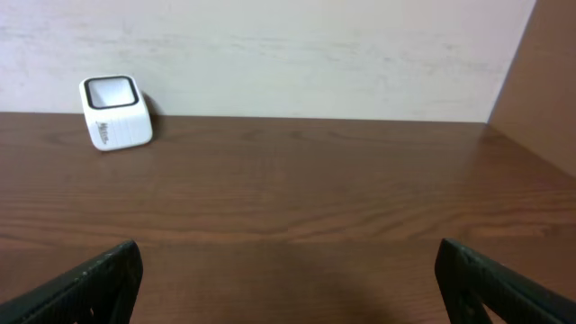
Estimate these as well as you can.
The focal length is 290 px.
- the white barcode scanner side relative to gripper (left/right): Left
- TCP to the white barcode scanner along tool axis: 14.0 in
